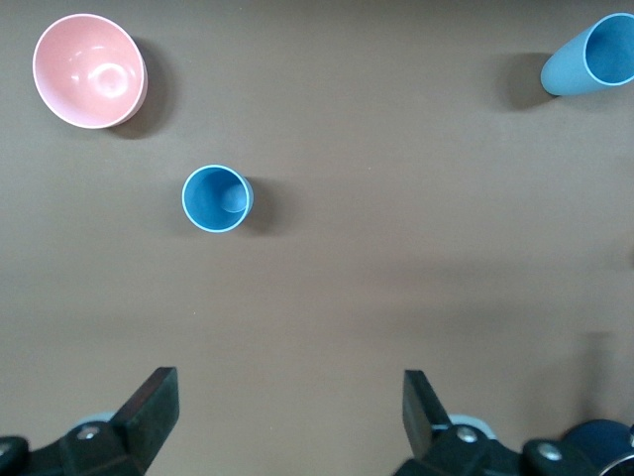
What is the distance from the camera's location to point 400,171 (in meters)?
0.553

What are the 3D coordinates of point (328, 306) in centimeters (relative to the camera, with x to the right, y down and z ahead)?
(1.3, 10.2, 58.0)

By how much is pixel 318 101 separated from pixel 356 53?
8.4 centimetres

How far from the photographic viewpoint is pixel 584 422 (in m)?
0.620

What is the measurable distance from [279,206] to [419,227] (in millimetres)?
207

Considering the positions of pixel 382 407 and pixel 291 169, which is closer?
pixel 291 169

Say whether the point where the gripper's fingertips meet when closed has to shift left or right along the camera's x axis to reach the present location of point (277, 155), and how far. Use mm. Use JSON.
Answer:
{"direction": "left", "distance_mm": 48}

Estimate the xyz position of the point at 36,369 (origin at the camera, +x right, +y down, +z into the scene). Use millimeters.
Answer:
(-436, 200, 584)

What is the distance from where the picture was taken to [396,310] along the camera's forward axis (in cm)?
58.3

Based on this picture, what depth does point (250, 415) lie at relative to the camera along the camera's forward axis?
1.981ft

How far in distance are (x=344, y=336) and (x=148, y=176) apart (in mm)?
373

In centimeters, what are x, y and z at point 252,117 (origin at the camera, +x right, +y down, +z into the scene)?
(-9.5, -17.1, 53.7)

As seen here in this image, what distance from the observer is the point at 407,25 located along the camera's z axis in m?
0.524

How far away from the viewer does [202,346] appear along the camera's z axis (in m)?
0.585

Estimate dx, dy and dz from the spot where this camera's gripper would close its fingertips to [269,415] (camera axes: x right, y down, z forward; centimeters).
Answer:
(-6.8, 21.8, 44.1)

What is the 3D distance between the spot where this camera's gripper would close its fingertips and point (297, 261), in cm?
40.6

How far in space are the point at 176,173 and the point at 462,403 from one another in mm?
564

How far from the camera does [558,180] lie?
56.0 cm

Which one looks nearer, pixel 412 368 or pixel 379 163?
pixel 379 163

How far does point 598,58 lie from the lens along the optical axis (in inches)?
19.88

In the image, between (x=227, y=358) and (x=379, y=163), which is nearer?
(x=379, y=163)

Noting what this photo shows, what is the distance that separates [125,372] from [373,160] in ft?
1.629

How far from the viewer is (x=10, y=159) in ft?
1.761

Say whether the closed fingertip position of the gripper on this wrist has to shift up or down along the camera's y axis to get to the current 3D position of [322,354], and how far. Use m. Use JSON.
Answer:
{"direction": "down", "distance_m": 0.117}

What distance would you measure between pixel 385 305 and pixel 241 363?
23.9cm
